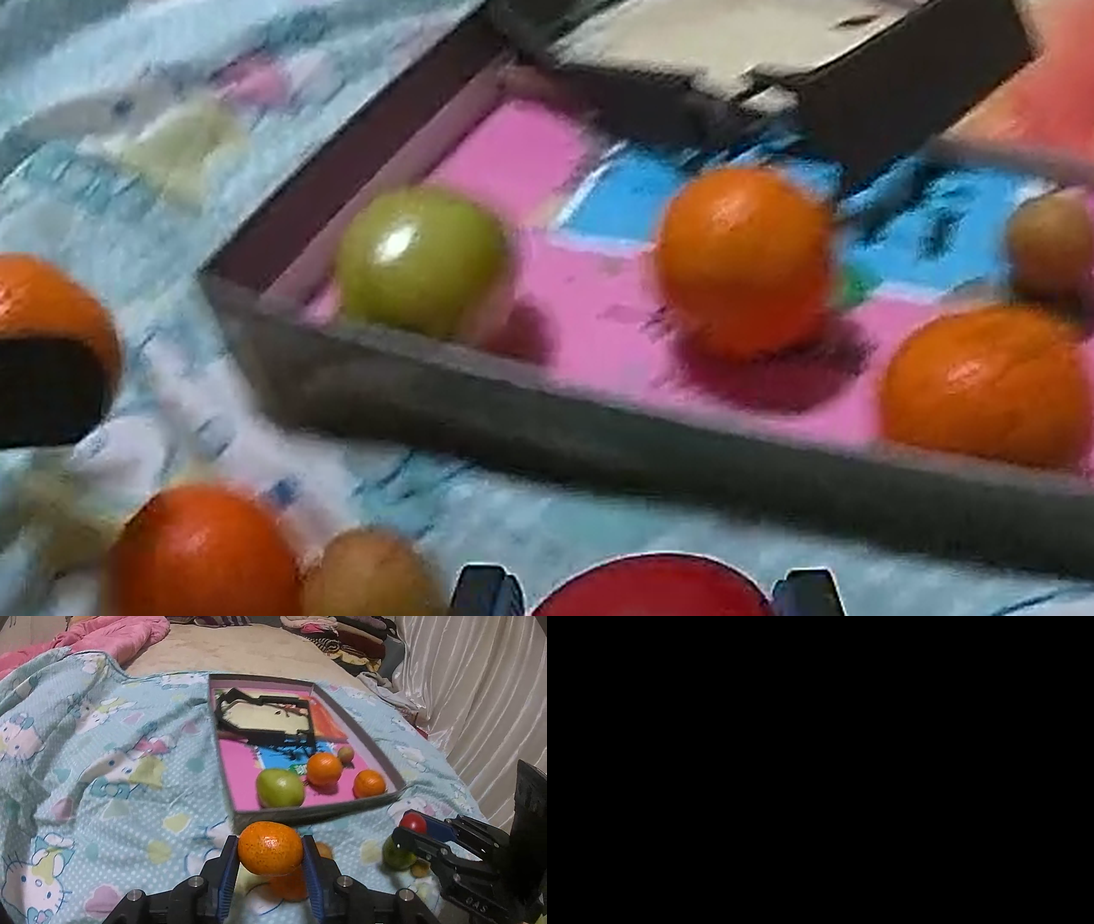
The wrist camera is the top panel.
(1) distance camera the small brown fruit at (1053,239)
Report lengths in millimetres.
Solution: It's about 218 mm away.
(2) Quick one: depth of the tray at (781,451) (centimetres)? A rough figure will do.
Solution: Somewhere near 17 cm.
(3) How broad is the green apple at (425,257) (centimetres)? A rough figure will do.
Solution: About 4 cm across.
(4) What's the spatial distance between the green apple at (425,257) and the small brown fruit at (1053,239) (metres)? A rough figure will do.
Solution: It's about 0.13 m.
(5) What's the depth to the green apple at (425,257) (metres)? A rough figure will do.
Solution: Looks like 0.20 m.
